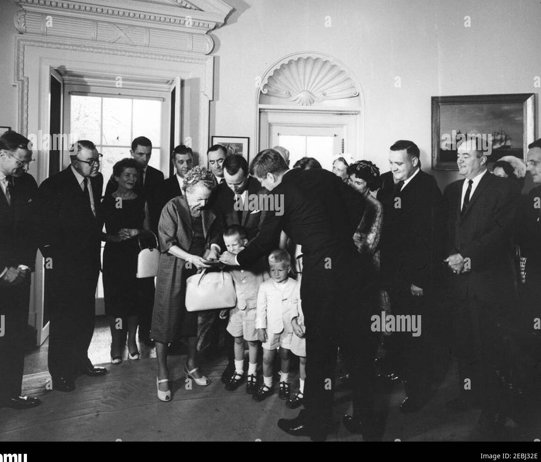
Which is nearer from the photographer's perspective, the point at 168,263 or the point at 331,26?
the point at 168,263

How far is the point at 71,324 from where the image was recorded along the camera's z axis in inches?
125

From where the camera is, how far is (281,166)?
2542mm

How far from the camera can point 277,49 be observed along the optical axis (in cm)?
441

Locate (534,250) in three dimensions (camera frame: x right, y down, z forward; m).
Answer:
(1.74, 0.13, 2.82)

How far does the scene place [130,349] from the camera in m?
3.57

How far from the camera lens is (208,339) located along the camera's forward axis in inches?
124

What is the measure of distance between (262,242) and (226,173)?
82 cm

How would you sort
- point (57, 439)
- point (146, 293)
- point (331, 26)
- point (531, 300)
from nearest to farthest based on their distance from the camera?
point (57, 439)
point (531, 300)
point (146, 293)
point (331, 26)

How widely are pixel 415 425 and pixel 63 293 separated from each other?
2598 millimetres

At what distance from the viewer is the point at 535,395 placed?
2948 millimetres

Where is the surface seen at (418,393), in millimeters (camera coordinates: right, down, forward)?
(981, 1075, 2822)

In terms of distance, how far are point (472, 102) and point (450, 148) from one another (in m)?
0.54

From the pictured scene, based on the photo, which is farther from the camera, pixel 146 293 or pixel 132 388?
pixel 146 293

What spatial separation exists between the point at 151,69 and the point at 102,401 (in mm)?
3064

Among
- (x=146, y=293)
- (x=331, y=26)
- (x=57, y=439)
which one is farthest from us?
(x=331, y=26)

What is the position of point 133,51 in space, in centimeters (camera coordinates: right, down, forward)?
(-134, -176, 405)

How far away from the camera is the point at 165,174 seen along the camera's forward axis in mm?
4450

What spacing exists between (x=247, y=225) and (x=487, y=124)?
3067 millimetres

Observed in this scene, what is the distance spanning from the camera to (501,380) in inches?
109

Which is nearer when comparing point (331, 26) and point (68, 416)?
point (68, 416)

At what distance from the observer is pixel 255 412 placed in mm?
2760
